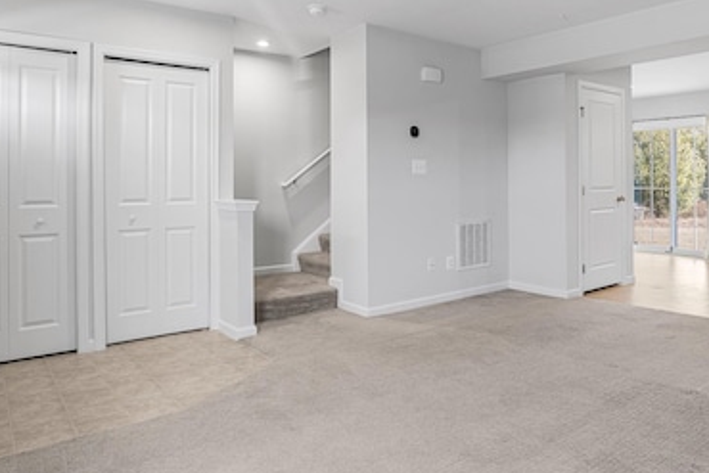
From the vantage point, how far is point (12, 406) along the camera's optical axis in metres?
3.33

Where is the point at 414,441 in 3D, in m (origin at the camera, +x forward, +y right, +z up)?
(2.62, 0.28, -0.91)

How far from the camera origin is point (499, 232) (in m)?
5.91

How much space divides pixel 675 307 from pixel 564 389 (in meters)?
2.63

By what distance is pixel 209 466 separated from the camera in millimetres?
2507

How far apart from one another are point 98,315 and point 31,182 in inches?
39.9

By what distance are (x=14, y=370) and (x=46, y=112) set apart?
1.70m

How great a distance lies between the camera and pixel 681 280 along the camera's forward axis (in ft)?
21.1

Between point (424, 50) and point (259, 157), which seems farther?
point (259, 157)

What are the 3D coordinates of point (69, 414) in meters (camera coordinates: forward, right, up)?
(3.17, -1.42, -0.89)

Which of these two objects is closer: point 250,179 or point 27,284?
point 27,284

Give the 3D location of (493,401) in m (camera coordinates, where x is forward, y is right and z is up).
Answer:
(3.03, 0.75, -0.86)

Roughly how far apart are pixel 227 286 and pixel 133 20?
211cm

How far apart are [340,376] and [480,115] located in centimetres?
329

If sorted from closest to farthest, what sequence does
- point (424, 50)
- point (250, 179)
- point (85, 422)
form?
1. point (85, 422)
2. point (424, 50)
3. point (250, 179)

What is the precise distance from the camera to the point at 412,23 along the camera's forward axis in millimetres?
4772

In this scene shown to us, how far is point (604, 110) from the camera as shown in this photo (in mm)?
5861

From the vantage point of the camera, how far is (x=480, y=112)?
18.7 feet

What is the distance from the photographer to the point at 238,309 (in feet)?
14.8

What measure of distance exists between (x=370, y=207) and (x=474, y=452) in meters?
2.74

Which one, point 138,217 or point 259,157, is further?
point 259,157

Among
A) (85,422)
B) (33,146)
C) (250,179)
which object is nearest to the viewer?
(85,422)

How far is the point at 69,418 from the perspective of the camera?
3.12m
